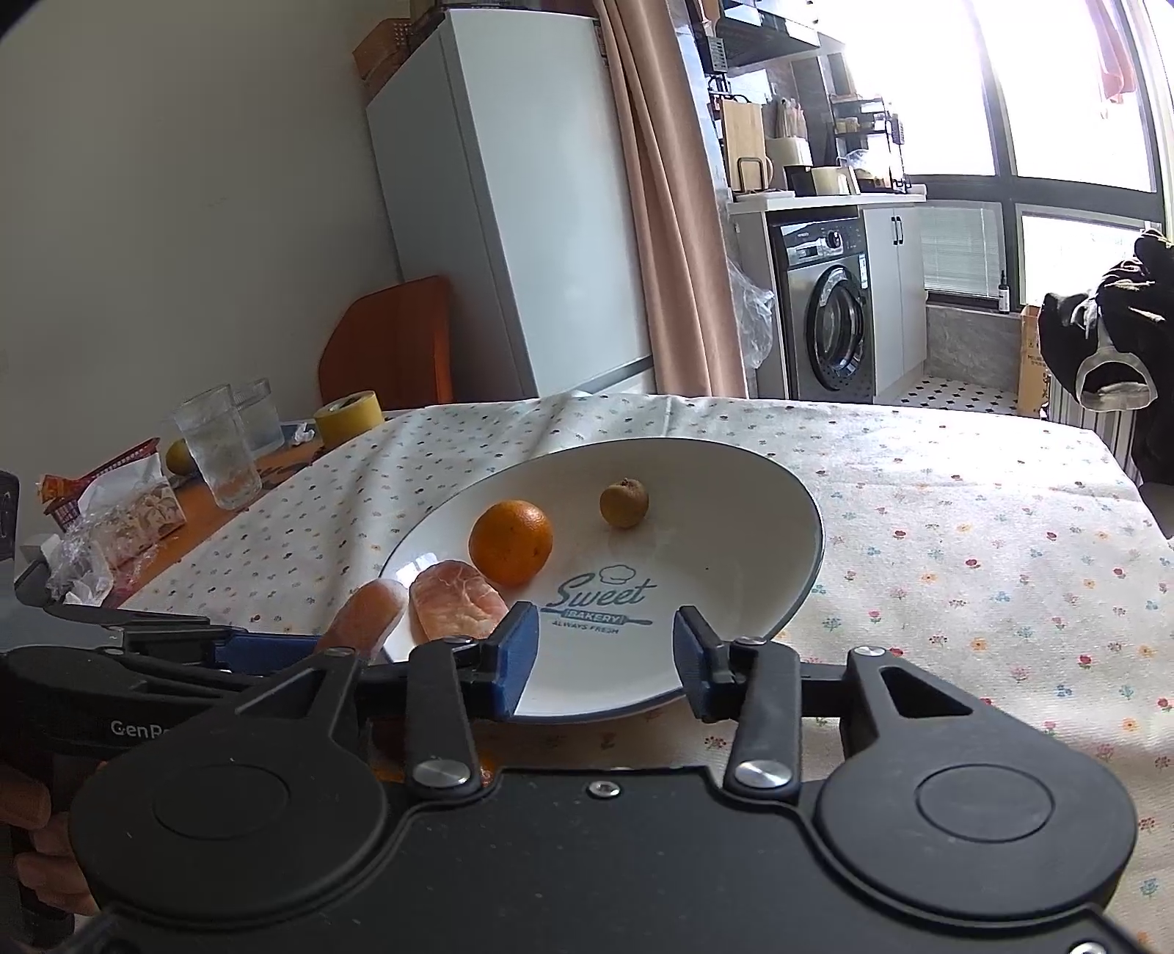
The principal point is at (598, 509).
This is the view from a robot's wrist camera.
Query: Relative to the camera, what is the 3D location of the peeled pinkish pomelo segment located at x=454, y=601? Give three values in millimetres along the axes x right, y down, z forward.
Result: [-66, 52, 235]
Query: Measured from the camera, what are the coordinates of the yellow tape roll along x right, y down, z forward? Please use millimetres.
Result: [-291, -74, 567]
